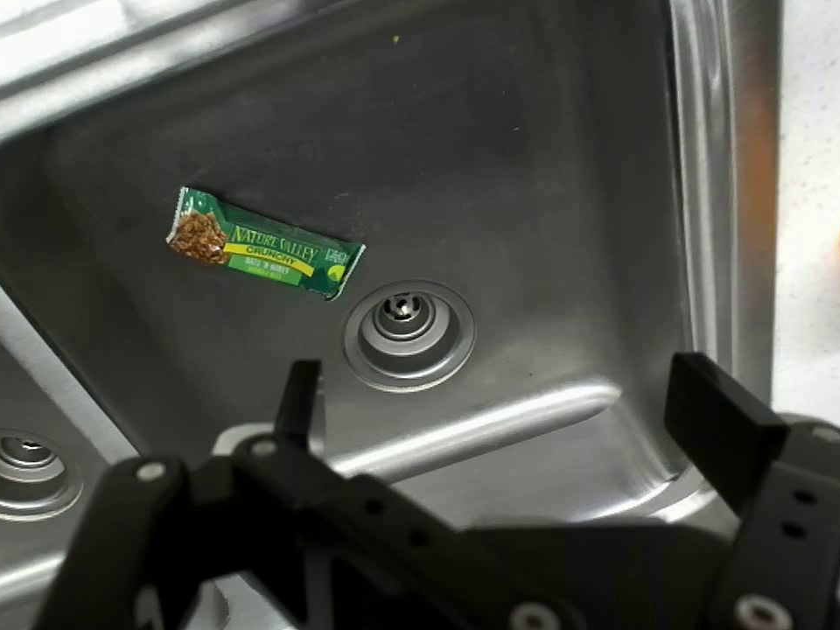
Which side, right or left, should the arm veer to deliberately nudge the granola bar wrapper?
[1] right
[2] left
[2] left
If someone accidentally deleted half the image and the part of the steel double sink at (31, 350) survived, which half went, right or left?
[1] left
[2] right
[2] right
